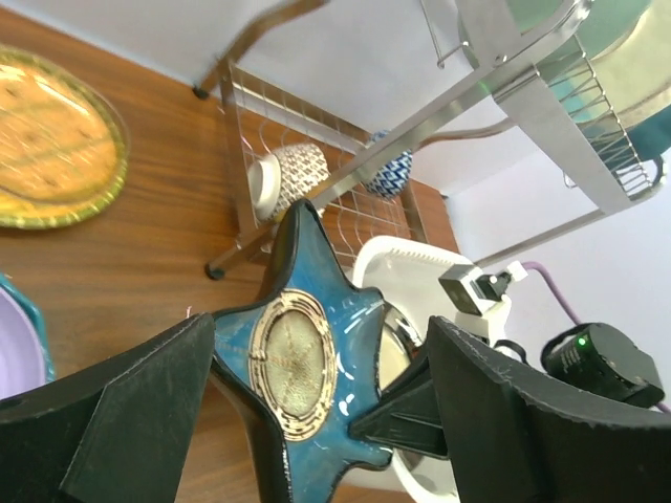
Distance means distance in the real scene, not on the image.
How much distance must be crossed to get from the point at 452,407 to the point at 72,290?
0.355 m

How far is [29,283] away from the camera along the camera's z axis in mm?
330

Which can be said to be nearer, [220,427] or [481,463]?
[481,463]

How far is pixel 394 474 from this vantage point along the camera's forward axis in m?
0.353

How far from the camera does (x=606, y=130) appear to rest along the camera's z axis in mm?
379

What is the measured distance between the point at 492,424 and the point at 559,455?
2.6 centimetres

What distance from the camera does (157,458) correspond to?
0.331 feet

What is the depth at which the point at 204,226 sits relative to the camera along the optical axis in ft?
1.568

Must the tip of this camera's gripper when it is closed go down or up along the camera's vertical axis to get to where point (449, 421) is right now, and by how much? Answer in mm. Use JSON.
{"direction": "down", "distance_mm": 24}

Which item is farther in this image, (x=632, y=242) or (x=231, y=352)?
(x=632, y=242)

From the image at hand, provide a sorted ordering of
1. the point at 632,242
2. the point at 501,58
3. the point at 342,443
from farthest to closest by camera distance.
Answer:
the point at 632,242 > the point at 342,443 > the point at 501,58

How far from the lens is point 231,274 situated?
0.480m

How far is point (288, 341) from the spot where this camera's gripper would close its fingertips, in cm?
14.0

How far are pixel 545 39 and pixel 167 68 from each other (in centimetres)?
45.4

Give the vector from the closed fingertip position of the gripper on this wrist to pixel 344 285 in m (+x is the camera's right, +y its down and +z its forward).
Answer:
(0.010, 0.000, 0.183)

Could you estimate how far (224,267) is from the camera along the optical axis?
453mm

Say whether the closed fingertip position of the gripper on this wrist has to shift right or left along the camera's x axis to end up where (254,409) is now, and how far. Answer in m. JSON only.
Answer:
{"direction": "left", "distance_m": 0.038}

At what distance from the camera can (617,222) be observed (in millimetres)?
842

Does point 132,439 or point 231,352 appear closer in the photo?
point 132,439

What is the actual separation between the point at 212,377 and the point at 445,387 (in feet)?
0.438

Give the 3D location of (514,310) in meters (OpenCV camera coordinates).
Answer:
(0.407, 0.132, 0.963)

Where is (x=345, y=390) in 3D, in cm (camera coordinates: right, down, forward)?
(0.2, 10.6, 32.0)

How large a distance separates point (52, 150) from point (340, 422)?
0.351 metres

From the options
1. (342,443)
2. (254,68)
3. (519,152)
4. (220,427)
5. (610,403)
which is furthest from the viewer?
(519,152)

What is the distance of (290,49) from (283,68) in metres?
0.033

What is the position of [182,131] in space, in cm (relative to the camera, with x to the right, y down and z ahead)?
(-19.9, -15.4, 50.8)

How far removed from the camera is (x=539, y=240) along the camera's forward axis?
0.588 m
